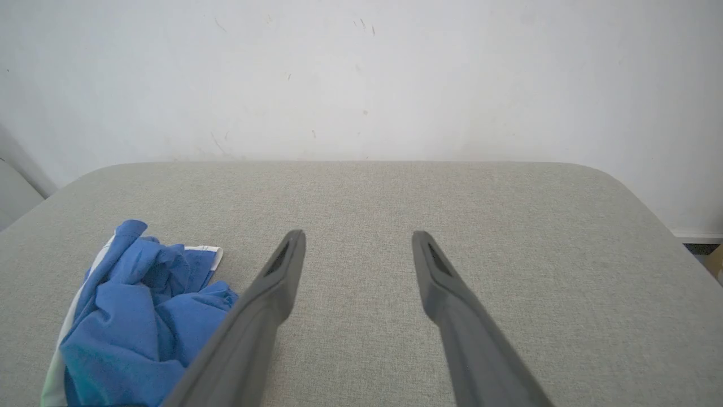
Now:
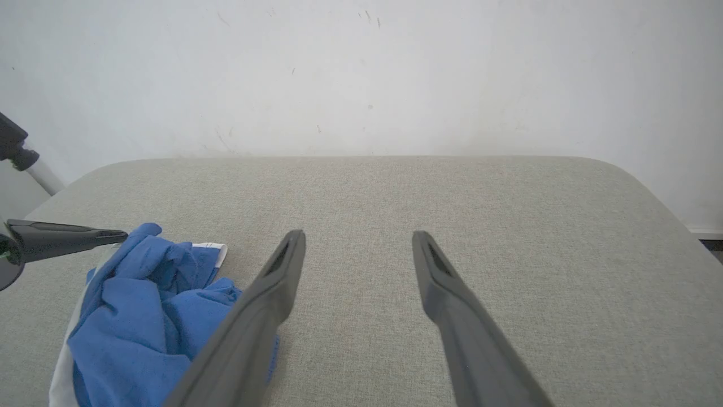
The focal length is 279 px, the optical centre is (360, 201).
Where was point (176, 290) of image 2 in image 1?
[170, 294]
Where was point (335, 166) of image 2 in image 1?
[330, 170]
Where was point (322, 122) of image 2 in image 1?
[318, 127]
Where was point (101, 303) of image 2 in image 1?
[94, 308]
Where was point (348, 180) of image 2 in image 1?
[343, 184]
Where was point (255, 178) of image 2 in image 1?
[250, 182]
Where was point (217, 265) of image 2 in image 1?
[212, 269]
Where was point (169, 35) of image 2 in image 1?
[166, 39]
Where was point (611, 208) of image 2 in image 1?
[598, 213]
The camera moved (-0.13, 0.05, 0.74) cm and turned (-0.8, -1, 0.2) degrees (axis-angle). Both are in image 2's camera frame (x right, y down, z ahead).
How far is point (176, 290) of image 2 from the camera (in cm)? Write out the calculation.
Same point in image 1: (170, 294)
Lens distortion: small
Without the rotation = (170, 294) rotated by (0.8, 1, -0.2) degrees = (178, 289)
Disparity in x = 178 − 176 = 2 px, too small to triangulate
Depth by eye ≈ 25.6 cm
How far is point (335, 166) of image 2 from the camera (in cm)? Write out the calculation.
Same point in image 1: (330, 170)
Lens distortion: small
Without the rotation = (330, 170) rotated by (0.8, 1, -0.2) degrees = (335, 166)
Disparity in x = 335 − 335 = 0 px, too small to triangulate
Depth by eye ≈ 49.3 cm
